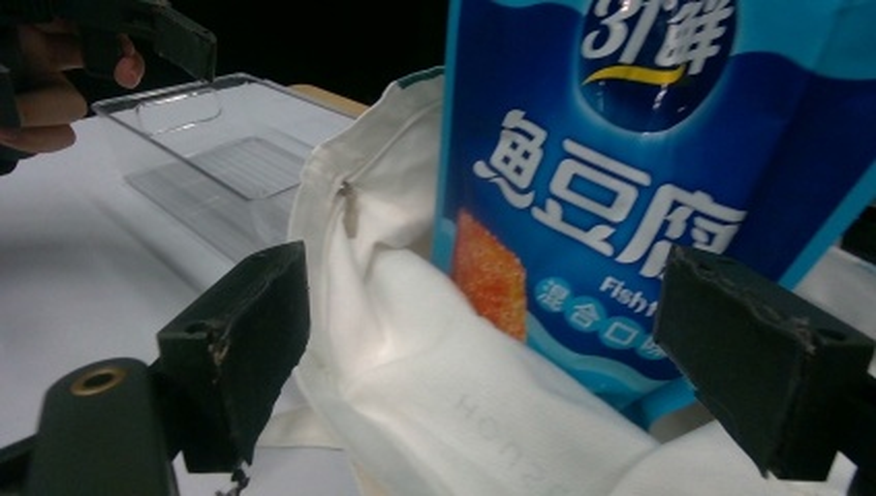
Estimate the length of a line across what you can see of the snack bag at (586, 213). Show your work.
True span ≈ 17.9 cm
Edges: (436, 213), (856, 213)
Span in the image = 856 - 436 = 420 px
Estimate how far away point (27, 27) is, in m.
0.232
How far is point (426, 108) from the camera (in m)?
0.284
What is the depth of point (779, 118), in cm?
13.3
